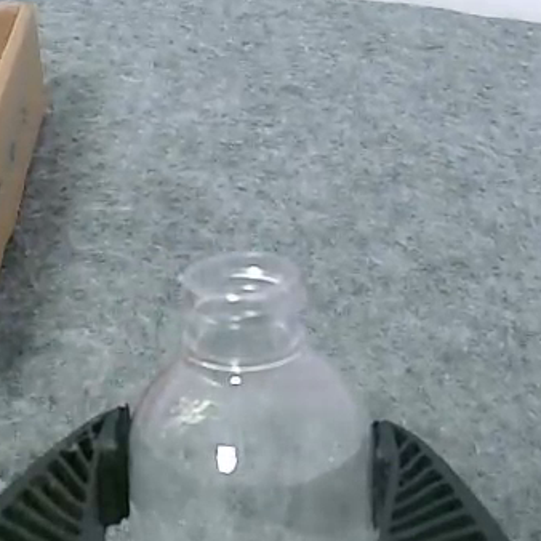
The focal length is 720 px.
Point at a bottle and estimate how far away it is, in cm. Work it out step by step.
Location: (252, 434)
Endpoints: (132, 467), (369, 460)
Apparent size = √((369 − 132)² + (467 − 460)²) = 237 px
True size ≈ 4.2 cm
Distance from the camera = focal length × true size ÷ apparent size = 720 × 4.2 ÷ 237 = 12.8 cm
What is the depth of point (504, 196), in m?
0.333
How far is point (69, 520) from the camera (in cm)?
10.1
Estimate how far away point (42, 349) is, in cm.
25.6
